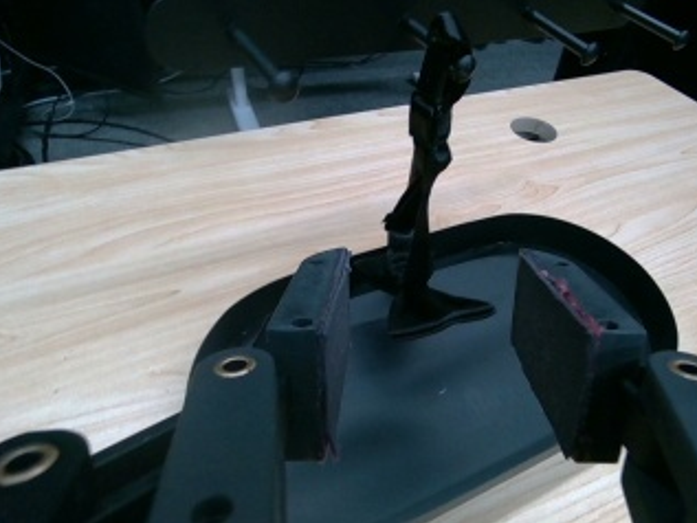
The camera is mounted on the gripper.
Check which of the spot at (456, 339) and the spot at (627, 104) is farther from the camera.
[A] the spot at (627, 104) [B] the spot at (456, 339)

[A]

Tell me the distance from the camera to the spot at (58, 231).
[A] 514mm [B] 359mm

[B]

Does the gap between the lens and the spot at (5, 62) exceed 2000mm?
[A] No [B] Yes

[A]

what is distance between the spot at (5, 62) and the spot at (445, 234)
[A] 1014mm [B] 1714mm

[B]

